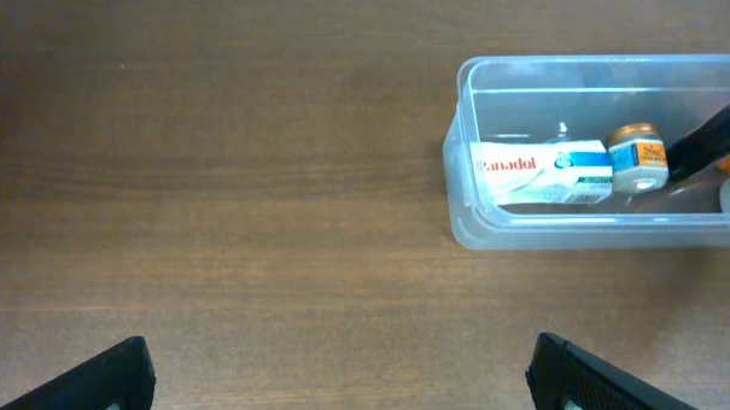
To be level with the container @ x=535, y=98, the gripper must still advance 27 cm.
Measured at the fingertips, my distance to the dark bottle @ x=699, y=148 is 38 cm.
Measured against the claw, the container @ x=535, y=98 lies right.
